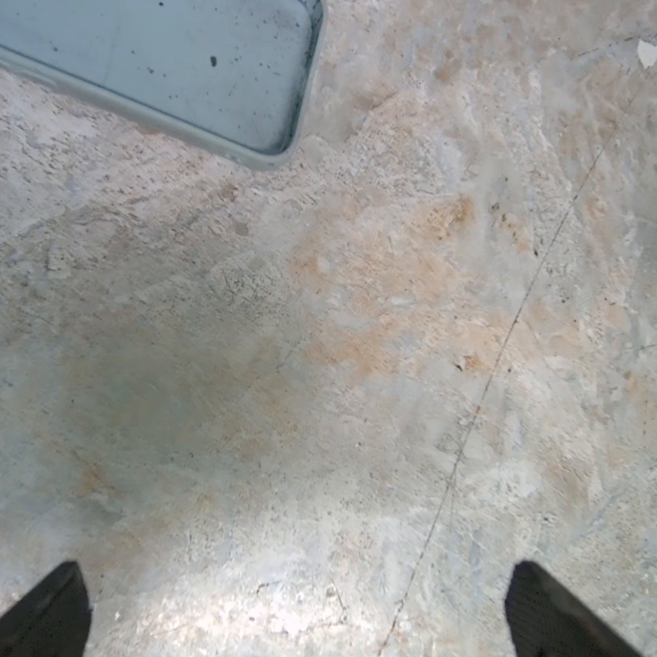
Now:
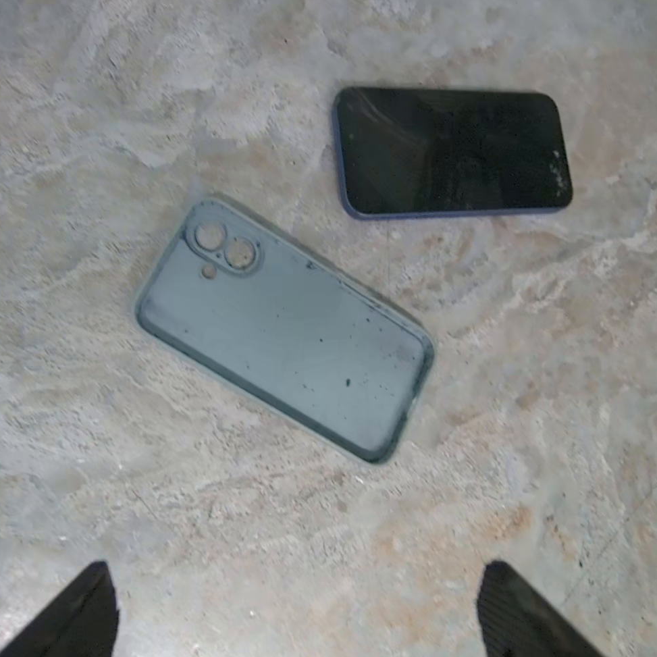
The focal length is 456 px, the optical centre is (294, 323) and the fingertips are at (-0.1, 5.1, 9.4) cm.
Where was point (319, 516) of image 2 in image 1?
[212, 246]
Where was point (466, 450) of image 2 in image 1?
[387, 139]
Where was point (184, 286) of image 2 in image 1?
out of view
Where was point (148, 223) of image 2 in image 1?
out of view
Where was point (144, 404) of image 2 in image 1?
out of view
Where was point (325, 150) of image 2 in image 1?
out of view
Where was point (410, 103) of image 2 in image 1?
out of view
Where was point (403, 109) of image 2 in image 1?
out of view
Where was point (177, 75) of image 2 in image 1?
out of view
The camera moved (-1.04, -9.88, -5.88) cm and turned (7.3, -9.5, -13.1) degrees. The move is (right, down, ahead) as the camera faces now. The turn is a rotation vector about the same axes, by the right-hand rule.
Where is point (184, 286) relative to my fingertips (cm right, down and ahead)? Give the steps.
Same point in image 1: out of view, so can't triangulate
Depth ≈ 23.2 cm
Right of the camera = (x - centre x) · depth / focal length = (184 - 294) · 23.2 / 456 = -5.6 cm
Down from the camera = (y - centre y) · depth / focal length = (286 - 323) · 23.2 / 456 = -1.9 cm
Offset = (right, down, depth) - fingertips = (-5.6, -1.9, 23.2) - (-0.1, 5.1, 9.4) = (-5.5, -7.0, 13.8) cm
Between the fingers? no
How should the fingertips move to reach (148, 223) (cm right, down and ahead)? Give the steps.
Same point in image 1: out of view, so can't triangulate
Depth ≈ 23.5 cm
Right of the camera ≈ -7.5 cm
Down from the camera ≈ -4.8 cm
Offset = (right, down, depth) - fingertips = (-7.5, -4.8, 23.5) - (-0.1, 5.1, 9.4) = (-7.4, -9.9, 14.1) cm
Between the fingers? no
